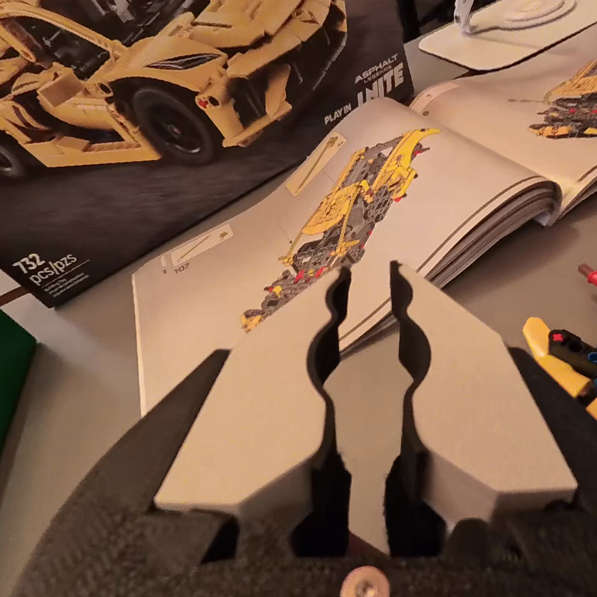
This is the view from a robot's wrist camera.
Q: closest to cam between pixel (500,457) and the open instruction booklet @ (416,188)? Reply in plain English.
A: Checking pixel (500,457) against the open instruction booklet @ (416,188), the one with less depth is pixel (500,457).
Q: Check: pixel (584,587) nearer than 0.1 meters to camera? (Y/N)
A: Y
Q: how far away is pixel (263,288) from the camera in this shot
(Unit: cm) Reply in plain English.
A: Along the camera's viewing axis, pixel (263,288) is 28.8 centimeters out.
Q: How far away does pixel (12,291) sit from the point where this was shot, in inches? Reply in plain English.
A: Pixel (12,291) has a depth from the camera of 17.3 inches.
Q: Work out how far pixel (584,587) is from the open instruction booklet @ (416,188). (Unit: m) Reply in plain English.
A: The estimated distance from the open instruction booklet @ (416,188) to pixel (584,587) is 0.227 meters.
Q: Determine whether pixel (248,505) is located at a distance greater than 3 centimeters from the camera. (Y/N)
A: Y
